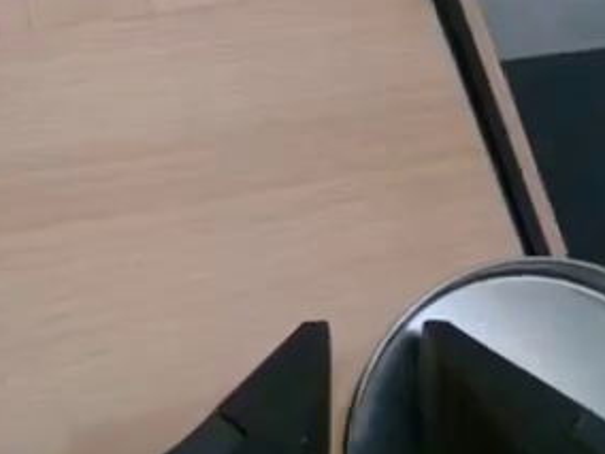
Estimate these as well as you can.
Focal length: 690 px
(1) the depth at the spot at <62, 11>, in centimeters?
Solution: ~27.5 cm.
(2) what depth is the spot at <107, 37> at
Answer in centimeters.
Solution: ~22.6 cm.
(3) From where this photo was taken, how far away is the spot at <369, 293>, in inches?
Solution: ~8.3 in.
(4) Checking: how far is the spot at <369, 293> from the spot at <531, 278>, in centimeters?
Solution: ~8.2 cm.
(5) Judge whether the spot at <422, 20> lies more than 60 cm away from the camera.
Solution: No.
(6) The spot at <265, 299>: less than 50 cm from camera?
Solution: Yes.
